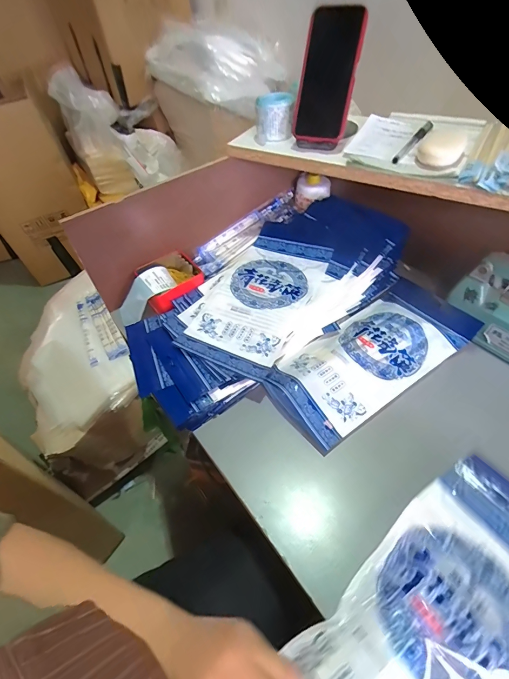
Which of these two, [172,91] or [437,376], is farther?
[172,91]

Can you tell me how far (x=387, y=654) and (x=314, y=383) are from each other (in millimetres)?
268

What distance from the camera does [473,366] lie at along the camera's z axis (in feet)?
1.659

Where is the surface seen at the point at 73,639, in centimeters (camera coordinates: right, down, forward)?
(-10.8, 17.9, 20.5)

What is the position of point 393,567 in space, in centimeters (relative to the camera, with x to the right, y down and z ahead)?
(12.7, 20.8, 31.4)

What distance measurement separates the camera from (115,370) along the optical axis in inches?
31.41

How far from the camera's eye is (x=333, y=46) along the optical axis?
468 millimetres

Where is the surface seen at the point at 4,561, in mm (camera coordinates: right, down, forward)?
(-216, 191, 296)

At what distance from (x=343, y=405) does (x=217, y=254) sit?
0.387 metres

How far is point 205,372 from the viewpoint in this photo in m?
0.483

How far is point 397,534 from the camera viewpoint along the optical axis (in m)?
0.335

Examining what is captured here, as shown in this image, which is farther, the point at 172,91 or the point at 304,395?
the point at 172,91

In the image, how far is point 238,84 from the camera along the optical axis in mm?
1047

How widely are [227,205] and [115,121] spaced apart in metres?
0.986

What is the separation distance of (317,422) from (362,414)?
6.1 centimetres

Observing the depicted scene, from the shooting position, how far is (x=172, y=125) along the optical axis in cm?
144.2

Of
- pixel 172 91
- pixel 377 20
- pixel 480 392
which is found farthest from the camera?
pixel 172 91

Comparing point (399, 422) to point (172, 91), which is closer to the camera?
point (399, 422)

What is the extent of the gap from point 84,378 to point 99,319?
6.36 inches

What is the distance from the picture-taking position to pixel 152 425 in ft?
2.981

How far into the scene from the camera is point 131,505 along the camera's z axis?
3.112 ft

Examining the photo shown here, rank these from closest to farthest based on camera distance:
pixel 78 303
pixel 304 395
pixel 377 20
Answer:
pixel 304 395 → pixel 377 20 → pixel 78 303

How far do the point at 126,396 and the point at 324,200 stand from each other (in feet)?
1.975
